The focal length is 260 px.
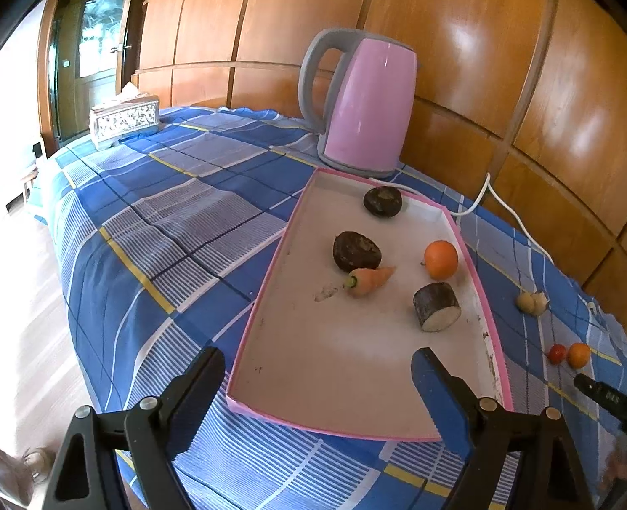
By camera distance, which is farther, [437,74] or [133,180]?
[437,74]

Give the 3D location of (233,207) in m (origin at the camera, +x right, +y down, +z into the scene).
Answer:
(-0.091, -0.055, 0.283)

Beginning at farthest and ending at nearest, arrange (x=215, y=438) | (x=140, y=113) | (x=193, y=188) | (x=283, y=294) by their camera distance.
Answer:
(x=140, y=113)
(x=193, y=188)
(x=283, y=294)
(x=215, y=438)

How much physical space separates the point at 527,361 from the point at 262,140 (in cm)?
55.8

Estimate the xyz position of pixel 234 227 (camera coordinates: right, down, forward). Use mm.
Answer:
(-81, -29, 255)

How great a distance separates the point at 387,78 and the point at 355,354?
0.378 meters

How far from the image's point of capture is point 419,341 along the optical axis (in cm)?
18.7

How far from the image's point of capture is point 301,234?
26.0 centimetres

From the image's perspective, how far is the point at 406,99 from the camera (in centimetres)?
34.0

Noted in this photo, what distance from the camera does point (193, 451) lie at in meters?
0.114

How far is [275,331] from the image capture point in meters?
0.173

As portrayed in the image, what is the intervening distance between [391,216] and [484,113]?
360 mm

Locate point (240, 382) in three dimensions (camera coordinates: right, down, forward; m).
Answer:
(-0.044, 0.075, 0.137)

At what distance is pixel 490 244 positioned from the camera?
358mm

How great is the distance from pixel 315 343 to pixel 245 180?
0.831 feet

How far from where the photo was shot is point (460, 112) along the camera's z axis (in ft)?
1.361

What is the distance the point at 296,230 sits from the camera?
25.8 cm

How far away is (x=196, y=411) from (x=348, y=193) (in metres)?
0.314

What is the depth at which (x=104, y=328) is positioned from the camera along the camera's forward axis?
16.4 centimetres

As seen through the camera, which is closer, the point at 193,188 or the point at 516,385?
the point at 516,385

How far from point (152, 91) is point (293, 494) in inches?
54.83

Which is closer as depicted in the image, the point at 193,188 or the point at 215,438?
the point at 215,438

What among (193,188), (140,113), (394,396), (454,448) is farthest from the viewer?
(140,113)
